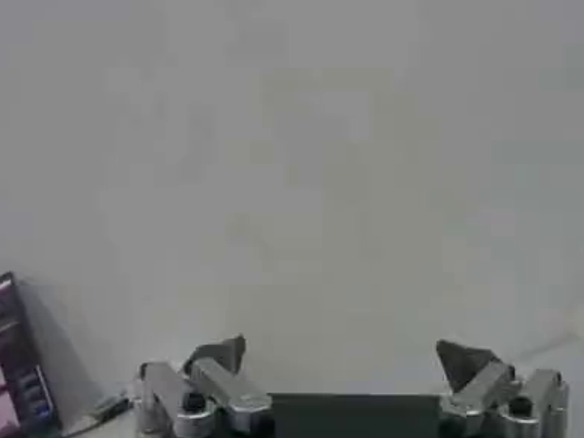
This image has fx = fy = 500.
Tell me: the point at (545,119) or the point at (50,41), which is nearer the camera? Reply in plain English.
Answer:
Of the point at (545,119) and the point at (50,41), the lower depth value goes to the point at (545,119).
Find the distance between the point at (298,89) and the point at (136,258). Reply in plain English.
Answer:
The distance from the point at (298,89) to the point at (136,258) is 35.4 cm.
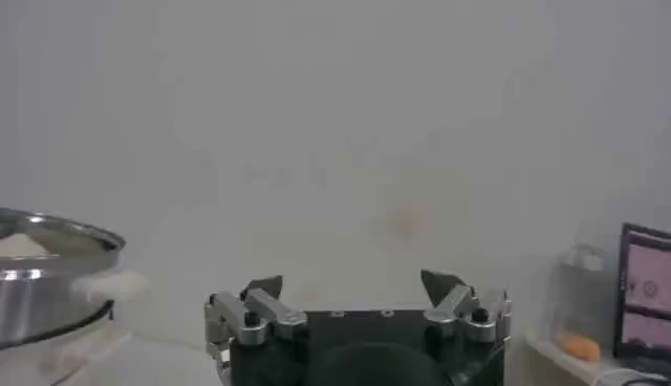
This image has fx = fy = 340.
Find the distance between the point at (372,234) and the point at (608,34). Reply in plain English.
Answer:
The distance from the point at (372,234) to the point at (608,34) is 65.9 cm.
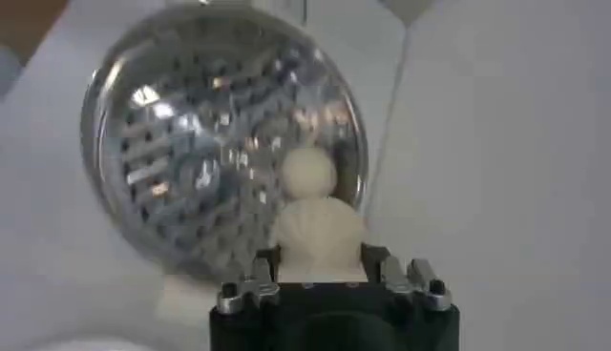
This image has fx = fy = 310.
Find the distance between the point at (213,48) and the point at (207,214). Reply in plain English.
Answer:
The distance from the point at (213,48) to the point at (207,214) is 20.3 cm.
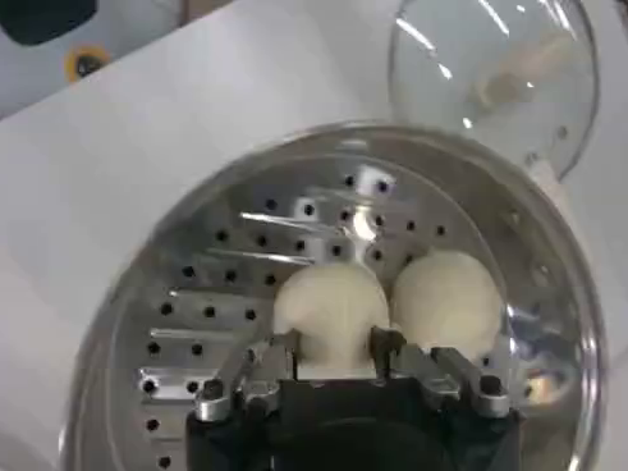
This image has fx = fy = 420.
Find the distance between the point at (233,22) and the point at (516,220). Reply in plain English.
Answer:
The distance from the point at (233,22) to the point at (516,220) is 31.2 cm.
